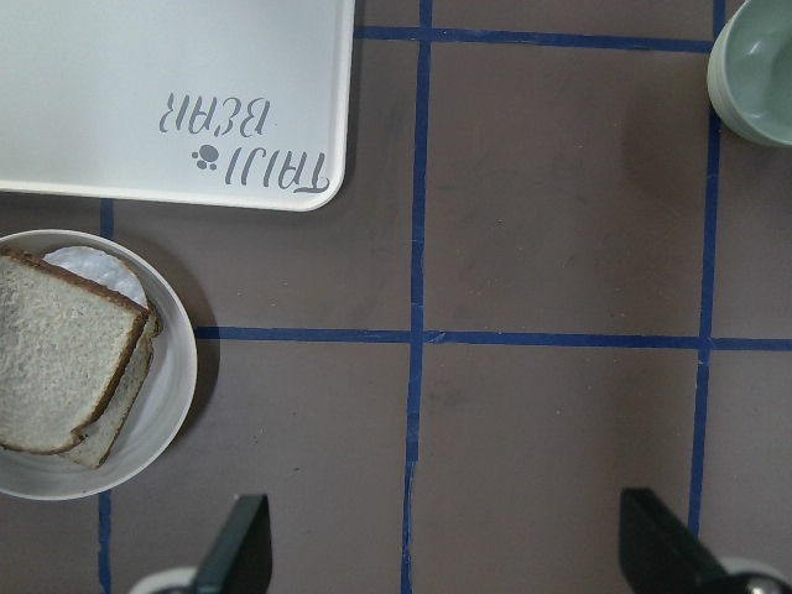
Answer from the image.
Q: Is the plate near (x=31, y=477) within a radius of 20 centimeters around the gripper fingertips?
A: No
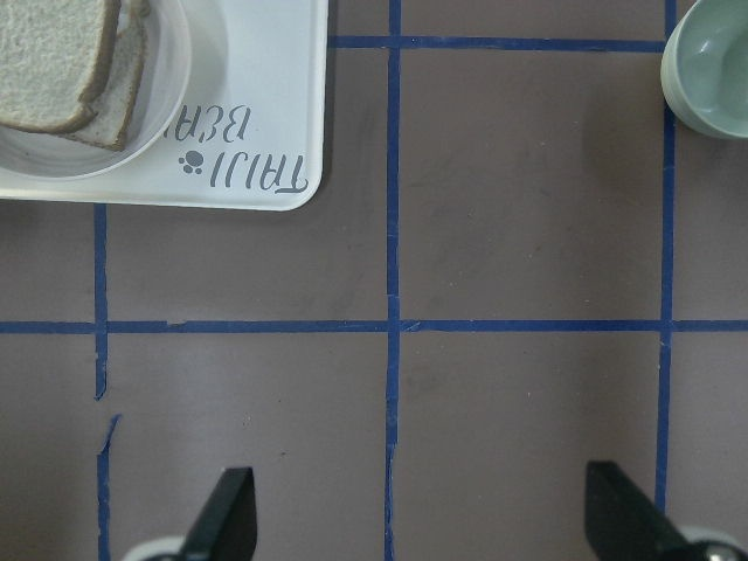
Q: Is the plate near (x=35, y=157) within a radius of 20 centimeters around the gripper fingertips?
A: No
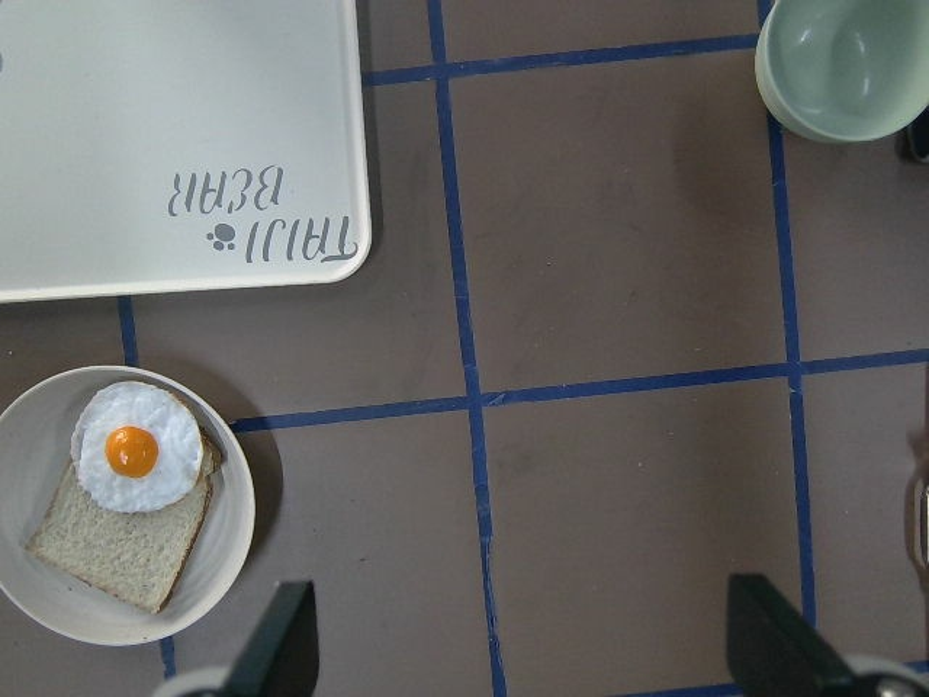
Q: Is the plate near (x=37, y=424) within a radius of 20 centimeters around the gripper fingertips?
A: No
